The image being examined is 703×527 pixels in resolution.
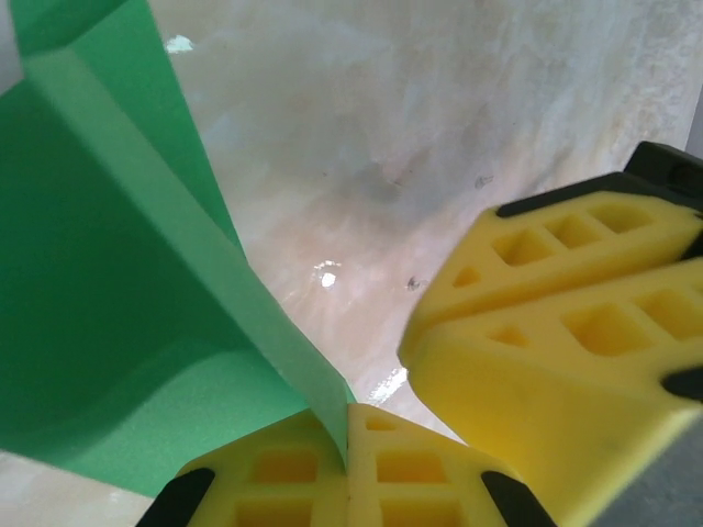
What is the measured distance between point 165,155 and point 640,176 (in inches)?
4.26

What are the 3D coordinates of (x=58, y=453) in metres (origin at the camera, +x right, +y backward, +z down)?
(-0.059, -0.088, 0.039)

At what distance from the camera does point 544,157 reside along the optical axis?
218 millimetres

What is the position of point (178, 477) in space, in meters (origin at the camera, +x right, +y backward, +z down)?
(-0.024, -0.062, 0.031)

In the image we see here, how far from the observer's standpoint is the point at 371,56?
11.7 centimetres

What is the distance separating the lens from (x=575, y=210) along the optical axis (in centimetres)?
8.7

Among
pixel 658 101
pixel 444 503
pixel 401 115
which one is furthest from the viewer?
pixel 658 101

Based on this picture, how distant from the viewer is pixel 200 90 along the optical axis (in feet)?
0.286

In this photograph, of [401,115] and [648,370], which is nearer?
[648,370]

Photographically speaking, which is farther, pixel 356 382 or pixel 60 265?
pixel 356 382

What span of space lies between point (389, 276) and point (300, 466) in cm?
8.9

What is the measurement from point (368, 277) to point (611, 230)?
0.074m

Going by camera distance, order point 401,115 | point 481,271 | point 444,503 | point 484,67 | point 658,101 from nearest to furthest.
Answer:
point 444,503 → point 481,271 → point 401,115 → point 484,67 → point 658,101

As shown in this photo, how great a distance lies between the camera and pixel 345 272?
0.445ft

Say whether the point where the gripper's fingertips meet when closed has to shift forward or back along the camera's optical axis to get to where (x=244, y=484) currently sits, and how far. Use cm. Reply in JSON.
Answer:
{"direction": "back", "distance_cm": 3.3}

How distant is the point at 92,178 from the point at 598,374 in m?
0.088

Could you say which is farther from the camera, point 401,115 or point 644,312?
point 401,115

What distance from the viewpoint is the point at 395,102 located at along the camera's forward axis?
0.421ft

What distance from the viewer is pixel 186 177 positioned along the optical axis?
91 millimetres

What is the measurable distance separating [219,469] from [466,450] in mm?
39

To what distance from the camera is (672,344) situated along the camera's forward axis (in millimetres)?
65

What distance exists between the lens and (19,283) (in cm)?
7.5

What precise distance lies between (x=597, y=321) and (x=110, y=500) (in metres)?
0.112

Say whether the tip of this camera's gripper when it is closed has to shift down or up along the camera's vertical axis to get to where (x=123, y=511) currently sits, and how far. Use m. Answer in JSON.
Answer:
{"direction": "down", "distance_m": 0.025}

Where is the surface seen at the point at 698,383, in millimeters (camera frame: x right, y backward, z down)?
(49, -59, 16)

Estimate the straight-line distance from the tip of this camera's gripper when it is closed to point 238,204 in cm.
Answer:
5.6

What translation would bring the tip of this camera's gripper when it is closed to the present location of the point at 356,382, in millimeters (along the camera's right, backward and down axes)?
(4, -65, 8)
